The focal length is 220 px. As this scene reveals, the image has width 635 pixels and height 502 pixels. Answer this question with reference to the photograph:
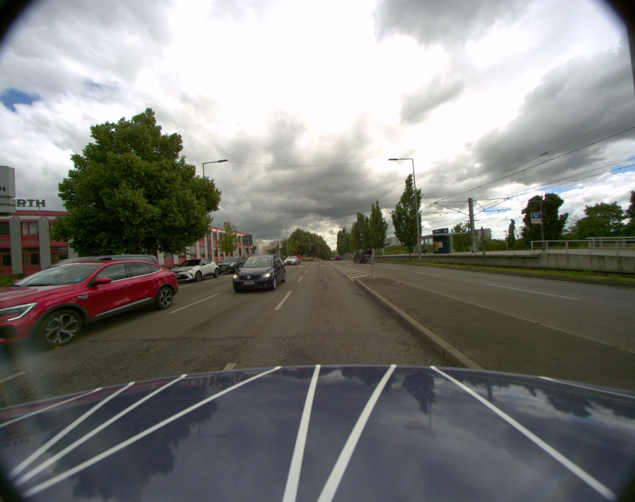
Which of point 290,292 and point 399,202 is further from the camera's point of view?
point 399,202

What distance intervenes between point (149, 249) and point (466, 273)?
22.2 meters

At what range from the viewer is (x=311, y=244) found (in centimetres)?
7769

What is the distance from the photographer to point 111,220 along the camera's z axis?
1284cm

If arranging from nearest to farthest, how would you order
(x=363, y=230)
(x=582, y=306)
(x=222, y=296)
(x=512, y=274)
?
(x=582, y=306) → (x=222, y=296) → (x=512, y=274) → (x=363, y=230)

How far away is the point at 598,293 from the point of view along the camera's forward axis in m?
7.37

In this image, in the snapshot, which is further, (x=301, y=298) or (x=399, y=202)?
(x=399, y=202)

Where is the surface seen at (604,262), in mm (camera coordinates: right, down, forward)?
(16882, 532, 13187)

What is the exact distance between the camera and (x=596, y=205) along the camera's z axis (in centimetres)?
5485

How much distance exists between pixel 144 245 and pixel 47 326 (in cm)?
1558

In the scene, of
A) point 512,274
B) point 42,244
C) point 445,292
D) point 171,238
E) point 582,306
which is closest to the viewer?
point 582,306

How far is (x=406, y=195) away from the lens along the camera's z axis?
86.0 feet

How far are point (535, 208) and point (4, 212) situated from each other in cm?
6624

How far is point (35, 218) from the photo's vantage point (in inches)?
970

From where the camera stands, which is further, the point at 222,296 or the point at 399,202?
the point at 399,202

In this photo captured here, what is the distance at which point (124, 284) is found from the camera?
5.60 meters

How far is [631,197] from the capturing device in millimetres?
29528

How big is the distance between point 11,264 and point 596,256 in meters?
53.3

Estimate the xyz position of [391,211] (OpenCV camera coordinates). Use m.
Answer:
(9.31, -5.31, 28.38)

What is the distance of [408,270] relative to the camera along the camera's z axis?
1725cm

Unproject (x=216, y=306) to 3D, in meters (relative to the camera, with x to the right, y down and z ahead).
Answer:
(-3.48, 1.78, 7.57)

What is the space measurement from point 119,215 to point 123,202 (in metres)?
0.72

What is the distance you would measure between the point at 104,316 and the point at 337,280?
32.3 feet
